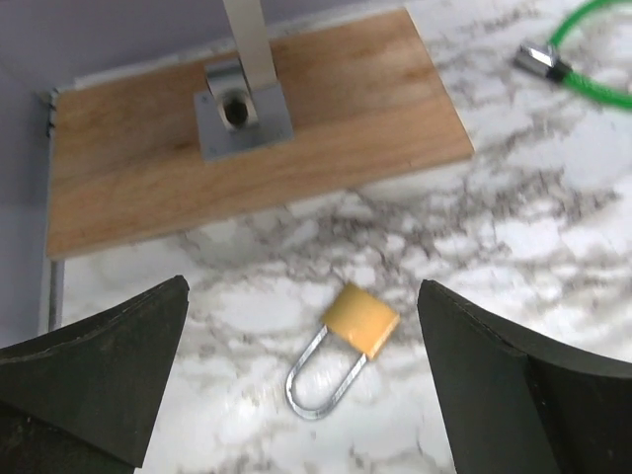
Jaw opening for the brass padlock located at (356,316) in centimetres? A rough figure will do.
5 cm
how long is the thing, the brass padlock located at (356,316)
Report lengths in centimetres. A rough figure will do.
11 cm
